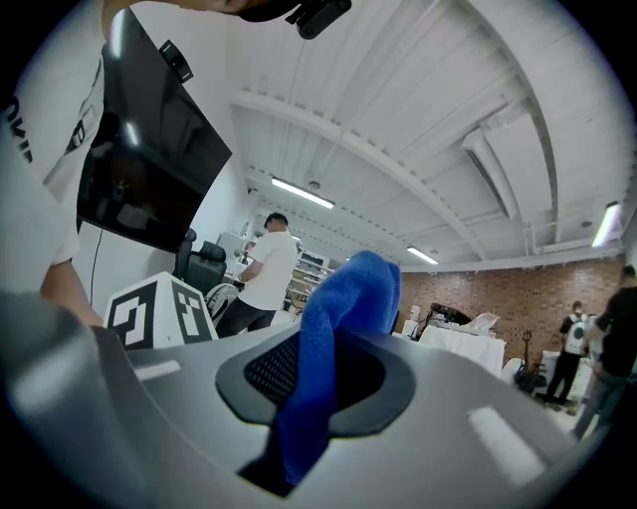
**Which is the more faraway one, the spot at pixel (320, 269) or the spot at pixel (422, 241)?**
spot at pixel (320, 269)

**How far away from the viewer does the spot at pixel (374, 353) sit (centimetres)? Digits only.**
6

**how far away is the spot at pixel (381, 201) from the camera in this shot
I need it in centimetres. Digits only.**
270

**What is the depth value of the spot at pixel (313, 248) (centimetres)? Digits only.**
494

